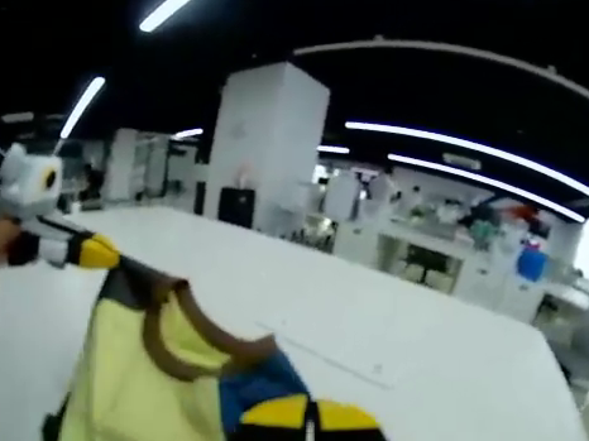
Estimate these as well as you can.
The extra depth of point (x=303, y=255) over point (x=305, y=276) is 23.0cm.
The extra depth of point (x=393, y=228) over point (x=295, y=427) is 245.9cm.
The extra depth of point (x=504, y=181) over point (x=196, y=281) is 416.0cm.
